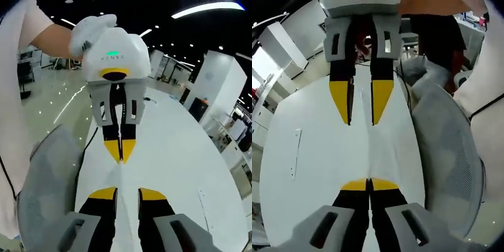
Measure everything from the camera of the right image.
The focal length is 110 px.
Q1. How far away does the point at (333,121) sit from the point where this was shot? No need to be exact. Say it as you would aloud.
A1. four hundred ninety-seven millimetres

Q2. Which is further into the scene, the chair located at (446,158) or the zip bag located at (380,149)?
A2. the zip bag

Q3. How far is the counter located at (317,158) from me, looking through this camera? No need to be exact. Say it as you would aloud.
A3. four hundred twenty-three millimetres

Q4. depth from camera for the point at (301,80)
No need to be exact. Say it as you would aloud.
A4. two thousand six hundred thirty-nine millimetres

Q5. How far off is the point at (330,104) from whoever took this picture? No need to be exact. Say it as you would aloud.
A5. five hundred fifty-nine millimetres

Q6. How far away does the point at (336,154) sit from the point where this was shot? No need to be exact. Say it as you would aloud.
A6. four hundred twelve millimetres

